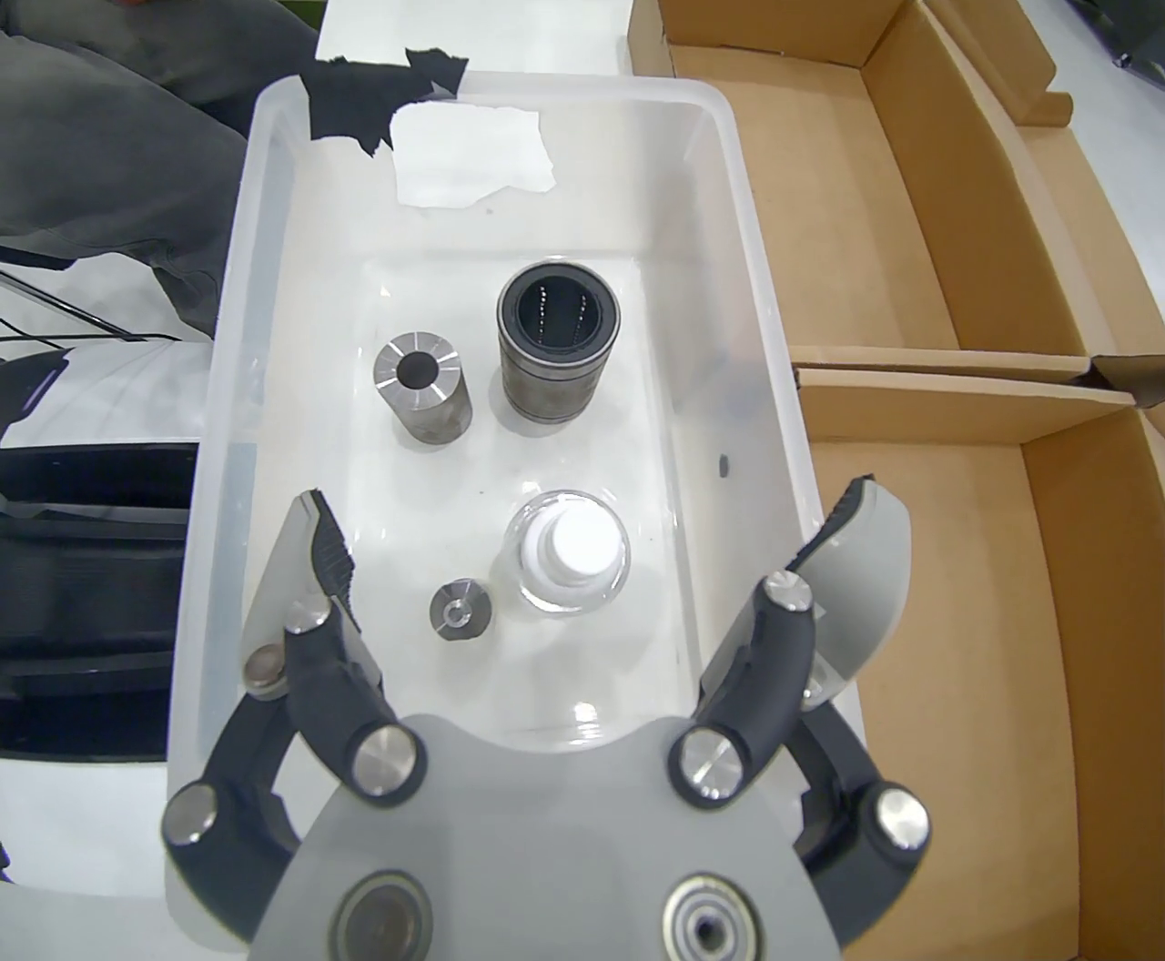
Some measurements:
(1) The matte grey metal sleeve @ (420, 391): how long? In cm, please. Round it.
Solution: I'd guess 6 centimetres.
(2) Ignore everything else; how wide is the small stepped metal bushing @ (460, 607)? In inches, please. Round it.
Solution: Best guess: 1 inch.
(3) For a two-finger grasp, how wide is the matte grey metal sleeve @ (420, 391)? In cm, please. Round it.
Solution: Looks like 4 centimetres.
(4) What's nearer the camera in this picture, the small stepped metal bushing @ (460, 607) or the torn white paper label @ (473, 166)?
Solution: The nearer one is the small stepped metal bushing.
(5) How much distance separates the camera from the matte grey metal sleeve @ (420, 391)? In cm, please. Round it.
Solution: Estimated at 19 centimetres.
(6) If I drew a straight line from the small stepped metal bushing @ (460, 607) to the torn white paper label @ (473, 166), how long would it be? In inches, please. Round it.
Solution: approx 8 inches
